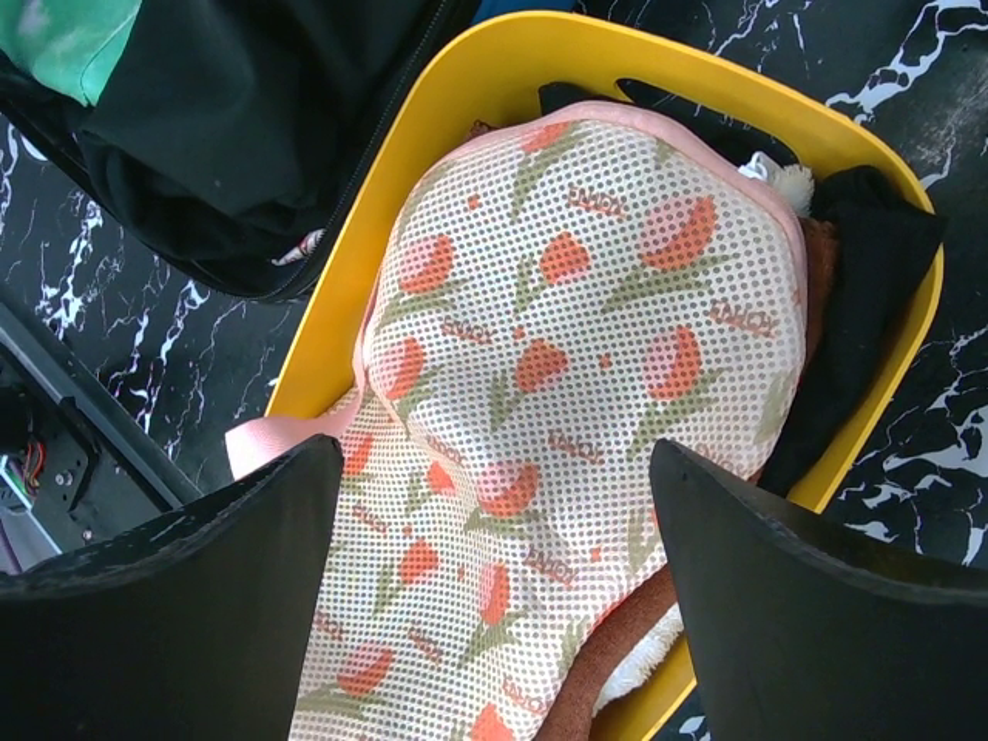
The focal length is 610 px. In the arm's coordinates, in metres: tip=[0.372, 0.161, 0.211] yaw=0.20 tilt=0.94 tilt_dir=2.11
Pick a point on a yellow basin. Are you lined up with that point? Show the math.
Yellow basin: at (463, 77)
Going straight down, the gripper lands at: (592, 426)
Offset right in the image ≈ -0.054 m
Offset up in the image ≈ 0.144 m
Image right, in the arm's axes = (cos(yaw), sin(yaw)) = (cos(0.20), sin(0.20)) = (0.980, 0.199)
Image up, in the arm's axes = (-sin(yaw), cos(yaw)) = (-0.199, 0.980)
Move = offset right × image right + offset up × image up = -0.054 × (0.980, 0.199) + 0.144 × (-0.199, 0.980) = (-0.082, 0.130) m
Goal = tip + move = (0.372, 0.161) + (-0.082, 0.130) = (0.290, 0.291) m
Distance to move = √((-0.082)² + 0.130²) = 0.154 m
Lined up (within 0.02 m)? 0.154 ≥ 0.02, so no
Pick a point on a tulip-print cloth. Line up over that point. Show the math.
Tulip-print cloth: at (571, 355)
Going straight down, the gripper lands at: (592, 426)
Offset right in the image ≈ -0.009 m
Offset up in the image ≈ 0.027 m
Image right, in the arm's axes = (cos(yaw), sin(yaw)) = (cos(0.20), sin(0.20)) = (0.980, 0.199)
Image up, in the arm's axes = (-sin(yaw), cos(yaw)) = (-0.199, 0.980)
Move = offset right × image right + offset up × image up = -0.009 × (0.980, 0.199) + 0.027 × (-0.199, 0.980) = (-0.014, 0.025) m
Goal = tip + move = (0.372, 0.161) + (-0.014, 0.025) = (0.358, 0.186) m
Distance to move = √((-0.014)² + 0.025²) = 0.029 m
Lined up to begin with (within 0.02 m)? 0.029 ≥ 0.02, so no
